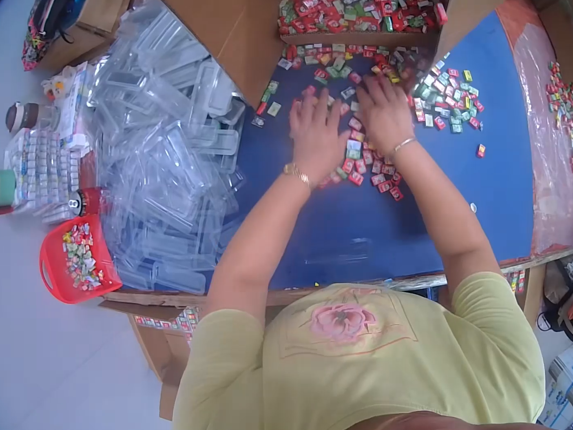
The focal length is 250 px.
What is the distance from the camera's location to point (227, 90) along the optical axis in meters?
0.384

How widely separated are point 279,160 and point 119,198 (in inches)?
15.00

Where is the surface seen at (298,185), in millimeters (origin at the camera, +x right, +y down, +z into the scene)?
(18, -46, 387)

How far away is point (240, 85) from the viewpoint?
0.310 m

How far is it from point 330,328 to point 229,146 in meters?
0.360

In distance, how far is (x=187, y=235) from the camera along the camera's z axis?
1.617 feet

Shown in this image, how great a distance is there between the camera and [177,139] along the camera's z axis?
1.394 feet

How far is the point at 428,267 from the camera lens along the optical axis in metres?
0.455

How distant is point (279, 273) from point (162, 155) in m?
0.330

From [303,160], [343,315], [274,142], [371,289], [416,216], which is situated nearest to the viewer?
[343,315]

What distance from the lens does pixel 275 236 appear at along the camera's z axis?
36.8 cm

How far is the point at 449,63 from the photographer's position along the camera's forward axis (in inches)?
15.13

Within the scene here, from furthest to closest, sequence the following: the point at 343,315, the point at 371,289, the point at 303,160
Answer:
the point at 303,160 > the point at 371,289 > the point at 343,315

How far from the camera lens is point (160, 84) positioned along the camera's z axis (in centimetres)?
40.8

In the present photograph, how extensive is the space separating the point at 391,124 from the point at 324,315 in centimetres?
31.4

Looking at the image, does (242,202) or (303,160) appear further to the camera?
(242,202)

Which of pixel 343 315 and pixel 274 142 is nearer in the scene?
pixel 343 315

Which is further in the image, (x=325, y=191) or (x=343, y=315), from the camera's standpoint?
(x=325, y=191)

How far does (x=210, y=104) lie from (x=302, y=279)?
0.378m

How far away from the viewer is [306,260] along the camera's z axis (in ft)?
1.595

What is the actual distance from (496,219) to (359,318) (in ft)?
1.428

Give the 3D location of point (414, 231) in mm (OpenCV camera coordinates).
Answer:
(251, 30, 449)

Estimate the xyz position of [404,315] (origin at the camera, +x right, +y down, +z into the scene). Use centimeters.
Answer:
(13.4, 11.6, 25.0)
